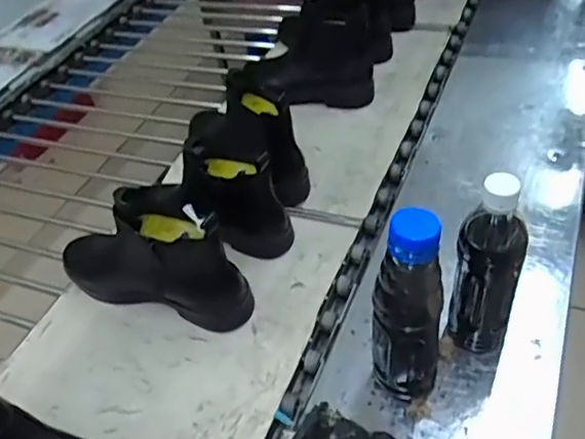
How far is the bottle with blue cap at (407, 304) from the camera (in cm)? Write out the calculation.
Edge pixels: (412, 207), (403, 400)
Physical size ≈ 17.5 cm
Apparent size = √((412 - 403)² + (400 - 207)²) = 193 px
Focal length ≈ 580 px
Depth = focal length × physical size / apparent size = 580 × 17.5 / 193 = 52.6 cm
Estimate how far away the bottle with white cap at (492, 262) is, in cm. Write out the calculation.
Edge pixels: (505, 171), (469, 351)
Physical size ≈ 17.4 cm
Apparent size = √((505 - 469)² + (351 - 171)²) = 184 px
Depth = focal length × physical size / apparent size = 580 × 17.4 / 184 = 54.8 cm
